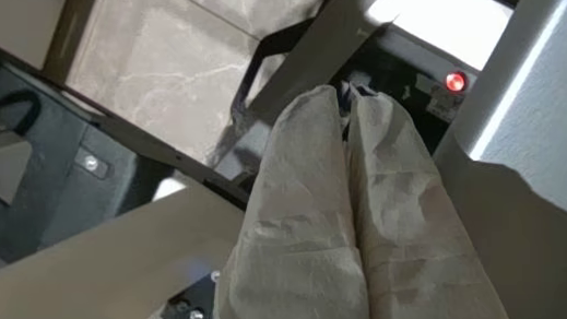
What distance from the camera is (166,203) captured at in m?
0.440

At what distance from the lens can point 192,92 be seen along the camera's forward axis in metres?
1.292

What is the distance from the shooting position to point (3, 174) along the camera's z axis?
528 millimetres

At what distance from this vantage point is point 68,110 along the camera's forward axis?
19.65 inches

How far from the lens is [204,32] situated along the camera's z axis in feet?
4.117

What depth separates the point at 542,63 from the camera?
234 millimetres

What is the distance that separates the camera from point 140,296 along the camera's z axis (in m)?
0.339

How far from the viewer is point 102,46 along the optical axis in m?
1.345

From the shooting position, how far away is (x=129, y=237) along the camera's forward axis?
0.382m
